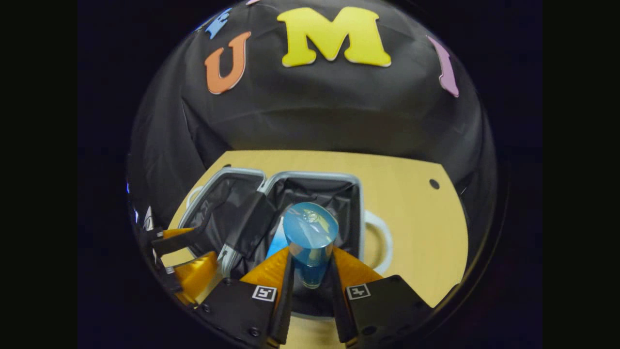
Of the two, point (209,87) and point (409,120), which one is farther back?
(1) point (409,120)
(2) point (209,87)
(1) point (409,120)
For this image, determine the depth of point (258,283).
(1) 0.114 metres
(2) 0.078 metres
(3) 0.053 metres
(2) 0.078 metres
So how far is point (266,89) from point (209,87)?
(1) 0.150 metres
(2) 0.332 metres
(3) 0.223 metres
(3) 0.223 metres
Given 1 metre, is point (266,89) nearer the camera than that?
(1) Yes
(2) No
(1) Yes
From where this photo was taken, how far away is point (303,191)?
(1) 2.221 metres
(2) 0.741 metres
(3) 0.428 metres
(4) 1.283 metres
(3) 0.428 metres
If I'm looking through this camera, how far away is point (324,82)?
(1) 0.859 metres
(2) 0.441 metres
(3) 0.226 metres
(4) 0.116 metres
(2) 0.441 metres
